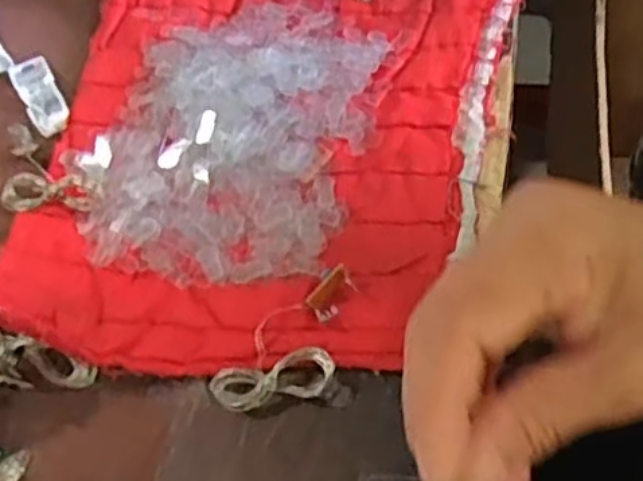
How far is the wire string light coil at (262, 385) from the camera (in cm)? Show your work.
Edges: (209, 392), (336, 368)
Real size ≈ 5.4 cm
Size in the image = √((336 - 209)² + (392 - 368)²) = 129 px
Focal length ≈ 810 px
Distance from the camera = focal length · real size / size in the image = 810 · 5.4 / 129 = 33.9 cm
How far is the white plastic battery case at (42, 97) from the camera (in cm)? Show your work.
Edges: (23, 61), (59, 134)
Real size ≈ 4.3 cm
Size in the image = √((59 - 23)² + (134 - 61)²) = 81 px
Distance from the camera = focal length · real size / size in the image = 810 · 4.3 / 81 = 43.0 cm
